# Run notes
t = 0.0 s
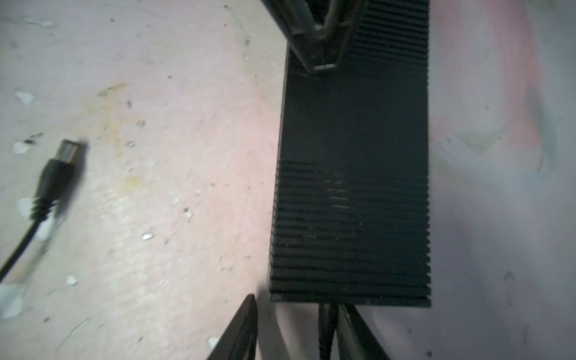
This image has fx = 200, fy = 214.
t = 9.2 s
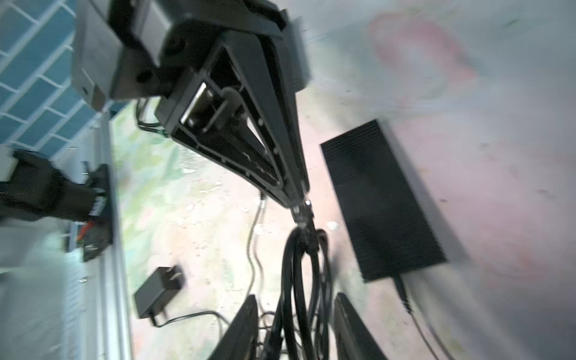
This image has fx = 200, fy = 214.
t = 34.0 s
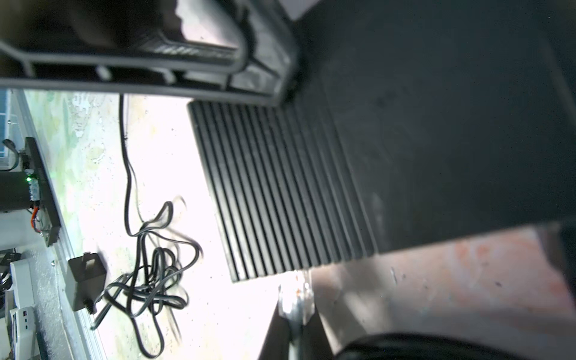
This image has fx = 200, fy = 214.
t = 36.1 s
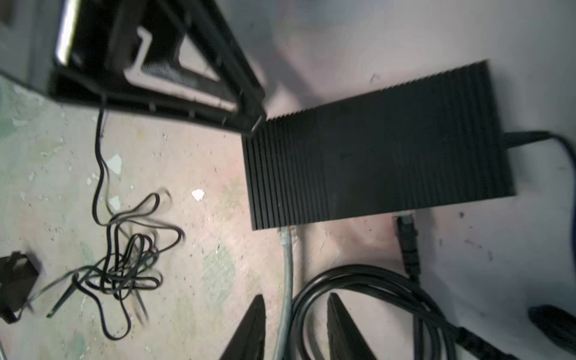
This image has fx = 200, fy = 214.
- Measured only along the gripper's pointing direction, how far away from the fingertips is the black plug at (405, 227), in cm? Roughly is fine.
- The black plug at (405, 227): 3 cm.
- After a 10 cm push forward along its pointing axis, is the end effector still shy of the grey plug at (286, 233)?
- No
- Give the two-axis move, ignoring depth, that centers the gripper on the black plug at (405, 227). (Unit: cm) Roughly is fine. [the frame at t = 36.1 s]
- Slide 7 cm right and 1 cm up.
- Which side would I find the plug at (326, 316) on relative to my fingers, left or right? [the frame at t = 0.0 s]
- That's right.
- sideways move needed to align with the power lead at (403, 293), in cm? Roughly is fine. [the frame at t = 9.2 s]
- Roughly 9 cm right.
